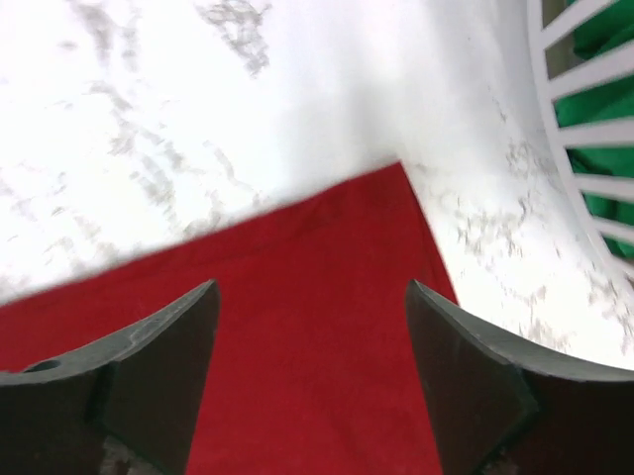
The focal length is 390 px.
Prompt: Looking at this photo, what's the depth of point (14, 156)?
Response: About 23.7 centimetres.

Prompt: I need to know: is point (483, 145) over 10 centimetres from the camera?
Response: yes

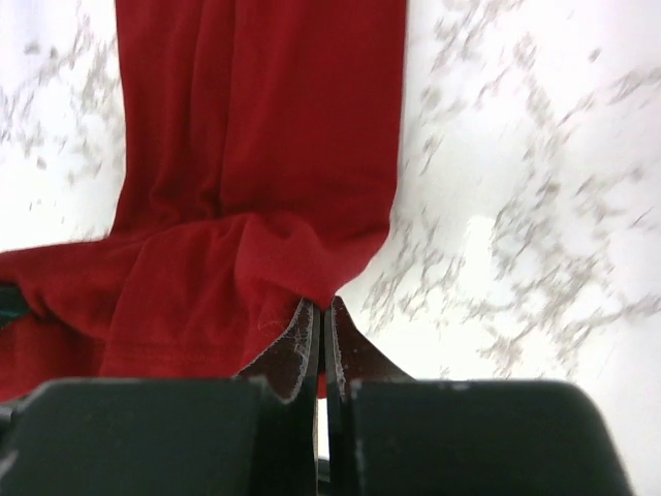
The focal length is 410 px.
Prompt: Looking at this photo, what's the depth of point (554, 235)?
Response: About 26.1 centimetres.

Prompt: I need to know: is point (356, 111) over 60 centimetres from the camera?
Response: no

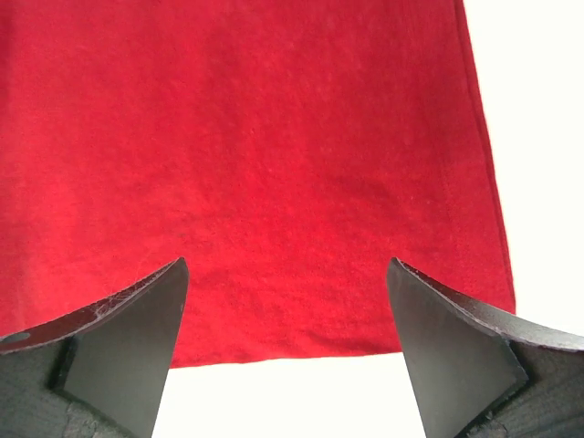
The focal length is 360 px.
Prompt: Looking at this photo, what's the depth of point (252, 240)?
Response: About 25.9 centimetres.

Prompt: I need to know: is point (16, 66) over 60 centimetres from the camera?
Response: no

